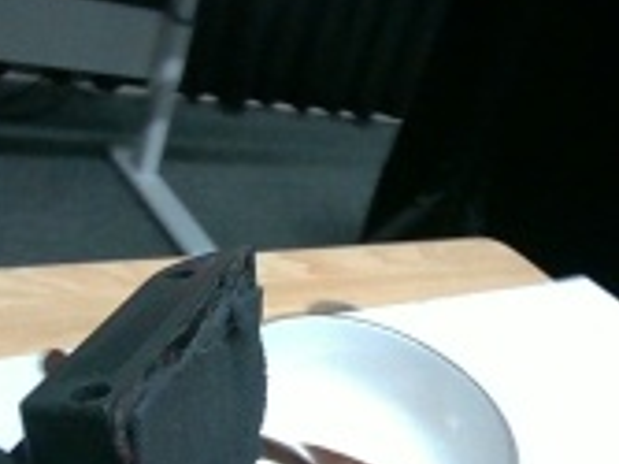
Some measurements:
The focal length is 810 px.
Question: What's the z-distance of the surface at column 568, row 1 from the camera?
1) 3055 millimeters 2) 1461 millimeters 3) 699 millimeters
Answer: 2

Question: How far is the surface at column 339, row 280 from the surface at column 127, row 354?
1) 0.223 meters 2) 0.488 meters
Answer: 2

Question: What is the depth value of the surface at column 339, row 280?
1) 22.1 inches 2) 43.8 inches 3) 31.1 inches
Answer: 1

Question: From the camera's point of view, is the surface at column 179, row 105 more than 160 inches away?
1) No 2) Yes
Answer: 1

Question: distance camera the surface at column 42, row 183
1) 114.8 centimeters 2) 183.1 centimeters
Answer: 2

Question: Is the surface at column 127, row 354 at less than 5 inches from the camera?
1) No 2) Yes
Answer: 2

